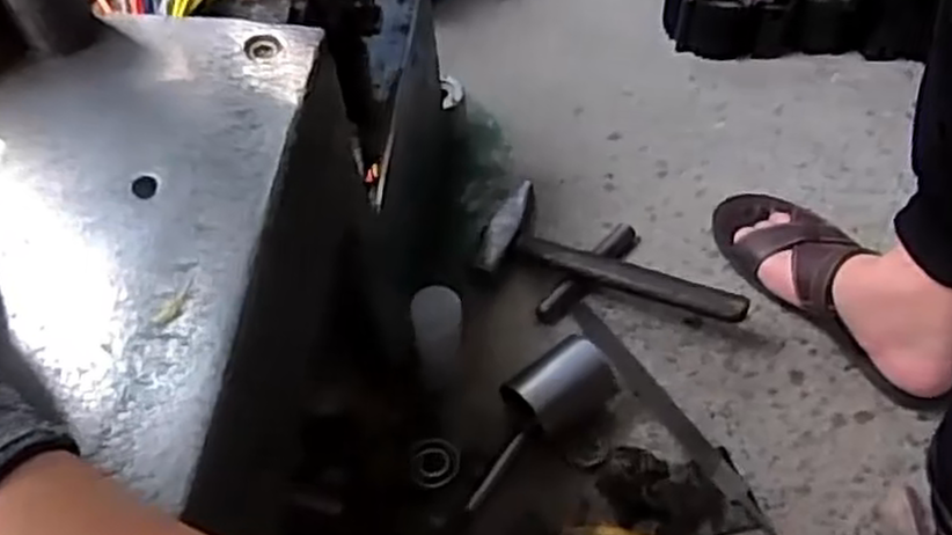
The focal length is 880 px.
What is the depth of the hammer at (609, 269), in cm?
89.7
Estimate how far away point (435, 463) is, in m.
0.793
